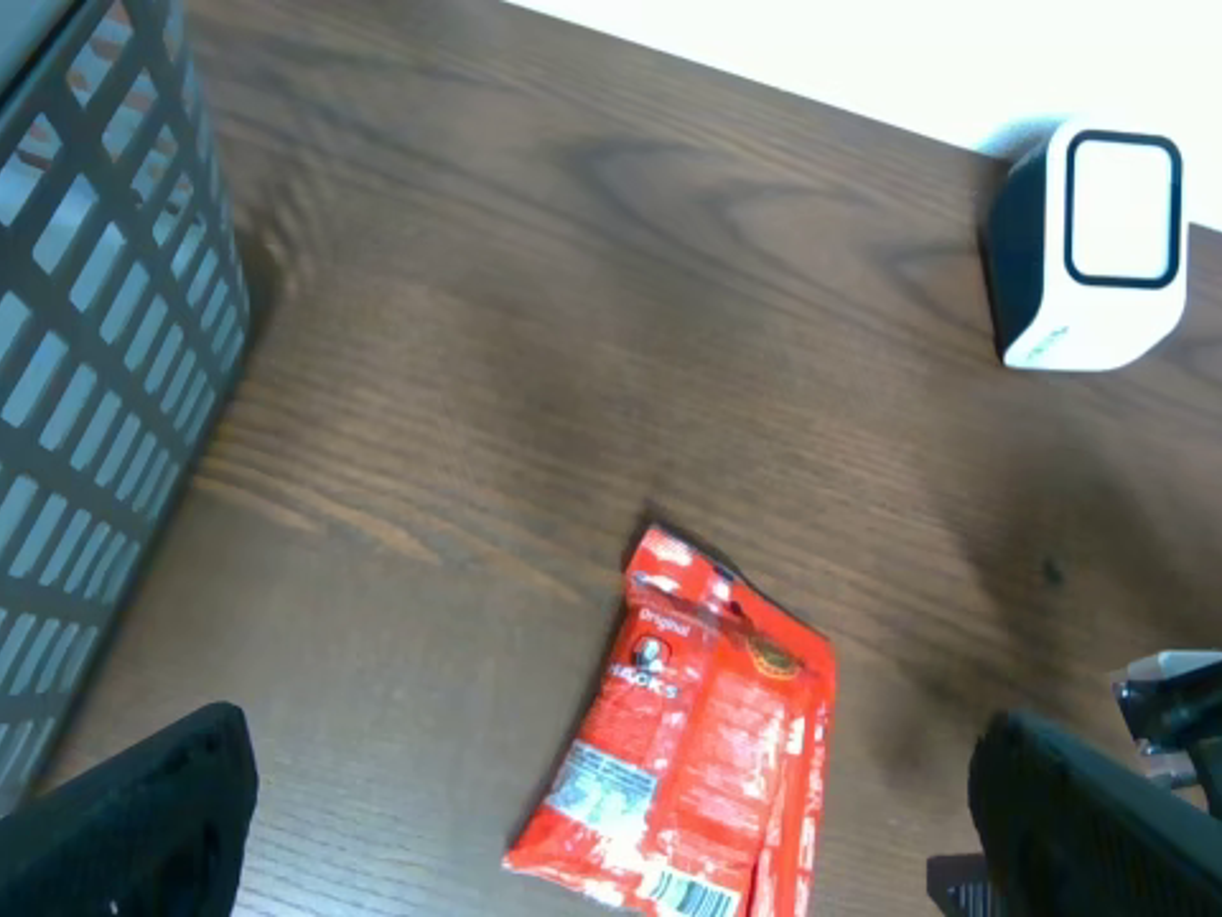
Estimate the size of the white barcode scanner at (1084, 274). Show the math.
True size ≈ 13.9 cm
Edge pixels: (1084, 126), (1084, 370)
Size in the image = 370 − 126 = 244 px
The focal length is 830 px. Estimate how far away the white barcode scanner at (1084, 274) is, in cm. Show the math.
Depth = focal length × true size / size in the image = 830 × 13.9 / 244 = 47.3 cm
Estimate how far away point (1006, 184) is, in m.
0.49
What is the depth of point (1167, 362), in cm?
52.0
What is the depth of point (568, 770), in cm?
37.1
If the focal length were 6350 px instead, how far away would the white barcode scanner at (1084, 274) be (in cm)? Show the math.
Depth = focal length × true size / size in the image = 6350 × 13.9 / 244 = 361.7 cm
